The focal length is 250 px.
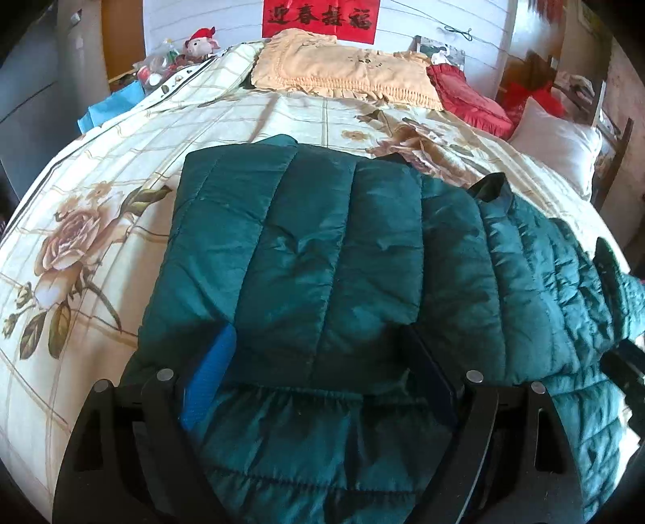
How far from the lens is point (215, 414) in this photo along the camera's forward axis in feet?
0.301

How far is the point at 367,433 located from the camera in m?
0.092

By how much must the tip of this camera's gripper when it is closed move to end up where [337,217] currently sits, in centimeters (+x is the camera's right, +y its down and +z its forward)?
(1.1, -6.0, 0.6)

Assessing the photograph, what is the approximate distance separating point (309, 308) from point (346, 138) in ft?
1.017

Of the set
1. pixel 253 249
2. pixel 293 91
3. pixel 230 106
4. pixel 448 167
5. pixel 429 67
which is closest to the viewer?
pixel 253 249

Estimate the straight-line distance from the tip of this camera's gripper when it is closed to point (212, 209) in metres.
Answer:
0.091

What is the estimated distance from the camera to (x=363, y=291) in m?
0.115

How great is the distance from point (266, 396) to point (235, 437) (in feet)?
0.083

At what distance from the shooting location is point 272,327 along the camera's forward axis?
107mm

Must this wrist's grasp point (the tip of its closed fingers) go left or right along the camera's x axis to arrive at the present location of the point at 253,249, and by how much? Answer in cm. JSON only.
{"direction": "left", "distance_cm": 3.3}

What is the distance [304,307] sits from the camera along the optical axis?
0.365 feet

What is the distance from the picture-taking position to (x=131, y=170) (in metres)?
0.274

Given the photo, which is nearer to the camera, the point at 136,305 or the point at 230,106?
the point at 136,305

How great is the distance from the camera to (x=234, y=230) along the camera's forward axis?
12.7cm

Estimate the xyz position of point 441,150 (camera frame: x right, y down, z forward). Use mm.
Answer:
(181, -167, 308)

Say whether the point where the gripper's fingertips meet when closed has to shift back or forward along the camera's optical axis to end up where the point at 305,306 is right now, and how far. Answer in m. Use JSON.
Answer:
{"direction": "back", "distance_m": 0.019}

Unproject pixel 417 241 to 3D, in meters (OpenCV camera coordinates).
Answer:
(0.055, -0.013, 0.132)

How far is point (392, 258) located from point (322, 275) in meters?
0.038

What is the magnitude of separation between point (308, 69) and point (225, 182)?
0.768 m

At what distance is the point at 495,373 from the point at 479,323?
0.092 ft

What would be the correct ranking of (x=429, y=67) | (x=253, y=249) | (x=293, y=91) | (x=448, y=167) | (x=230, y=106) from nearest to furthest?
1. (x=253, y=249)
2. (x=448, y=167)
3. (x=230, y=106)
4. (x=293, y=91)
5. (x=429, y=67)

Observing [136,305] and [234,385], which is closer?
[234,385]

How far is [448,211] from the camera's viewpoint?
14.8 cm

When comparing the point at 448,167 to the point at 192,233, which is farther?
the point at 448,167

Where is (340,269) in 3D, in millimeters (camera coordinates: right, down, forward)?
(10, 3, 120)

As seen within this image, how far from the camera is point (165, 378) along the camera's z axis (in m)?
0.065

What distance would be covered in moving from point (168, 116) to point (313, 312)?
587mm
